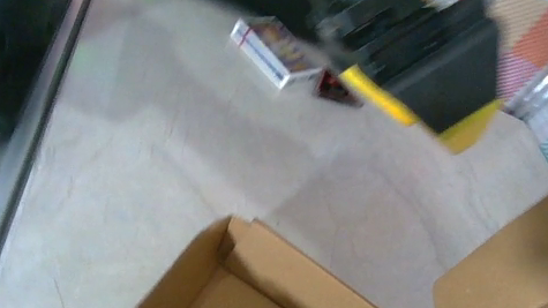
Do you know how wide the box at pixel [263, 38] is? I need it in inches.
3.7
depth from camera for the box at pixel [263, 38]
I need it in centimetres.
48.9
